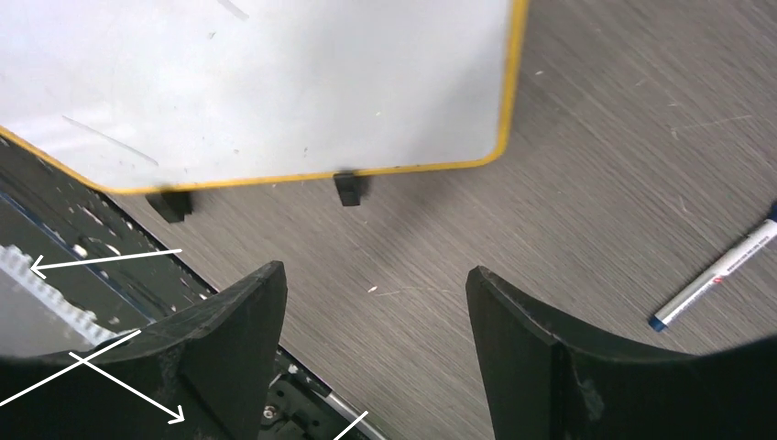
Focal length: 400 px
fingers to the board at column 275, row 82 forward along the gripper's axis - 10.1cm
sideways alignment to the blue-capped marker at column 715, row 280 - right 22.8cm
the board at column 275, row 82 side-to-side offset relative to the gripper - left 5.1cm
